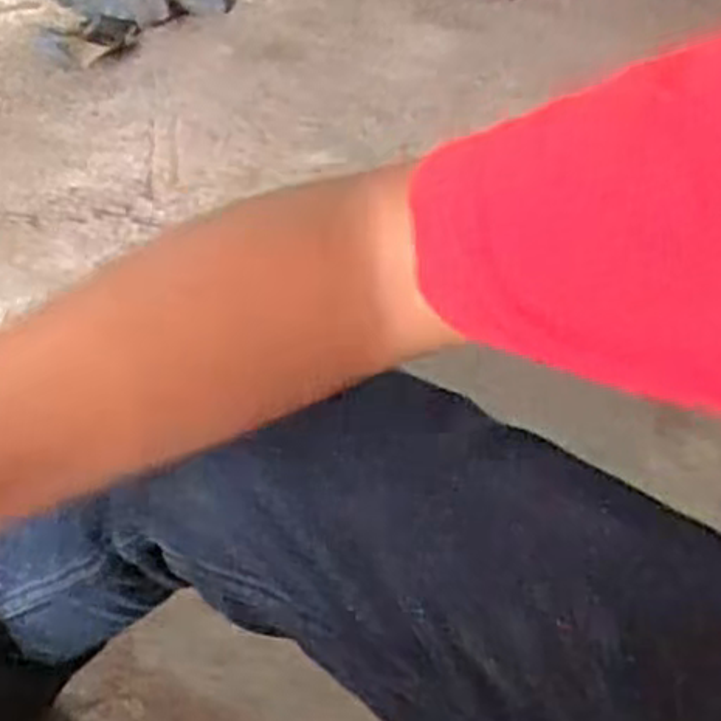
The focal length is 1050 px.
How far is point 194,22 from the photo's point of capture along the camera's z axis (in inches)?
56.16

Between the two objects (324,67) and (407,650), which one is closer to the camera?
(407,650)

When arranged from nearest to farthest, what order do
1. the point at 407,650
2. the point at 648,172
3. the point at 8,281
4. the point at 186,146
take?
the point at 648,172, the point at 407,650, the point at 8,281, the point at 186,146

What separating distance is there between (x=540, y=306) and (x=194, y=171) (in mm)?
985

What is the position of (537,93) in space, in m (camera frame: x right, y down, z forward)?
(0.256, -0.395, 1.592)

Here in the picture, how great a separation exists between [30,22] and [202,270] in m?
1.239

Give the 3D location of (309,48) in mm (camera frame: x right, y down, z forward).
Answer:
(-68, -412, 1378)

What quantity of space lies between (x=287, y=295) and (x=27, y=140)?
3.317 feet

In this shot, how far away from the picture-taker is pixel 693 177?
294 millimetres

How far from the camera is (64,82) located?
1.301 meters

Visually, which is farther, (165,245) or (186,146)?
(186,146)

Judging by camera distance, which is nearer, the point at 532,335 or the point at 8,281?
the point at 532,335

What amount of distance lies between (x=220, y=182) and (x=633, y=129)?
88.2 centimetres

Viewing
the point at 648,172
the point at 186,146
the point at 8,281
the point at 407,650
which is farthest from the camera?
the point at 186,146

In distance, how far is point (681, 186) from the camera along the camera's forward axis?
297 mm

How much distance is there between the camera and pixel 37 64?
132.4 cm

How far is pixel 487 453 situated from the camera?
411 mm

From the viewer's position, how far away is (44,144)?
1.222 m

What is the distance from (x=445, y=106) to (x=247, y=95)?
0.301 meters

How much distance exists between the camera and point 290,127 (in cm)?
130.7

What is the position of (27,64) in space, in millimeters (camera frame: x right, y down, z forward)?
(-440, -394, 1333)

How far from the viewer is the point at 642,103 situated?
11.98 inches

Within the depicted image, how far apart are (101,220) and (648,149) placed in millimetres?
894
